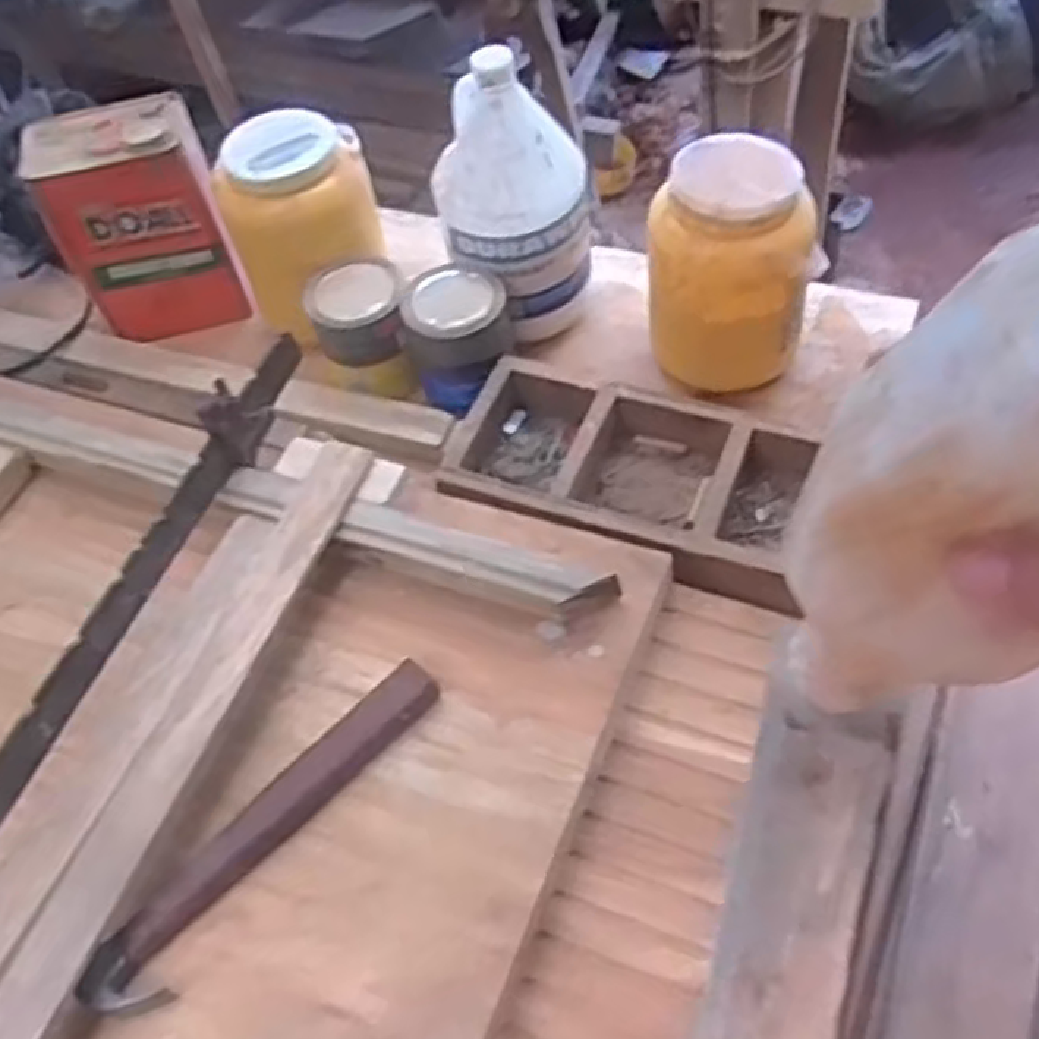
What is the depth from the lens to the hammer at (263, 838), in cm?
77.1
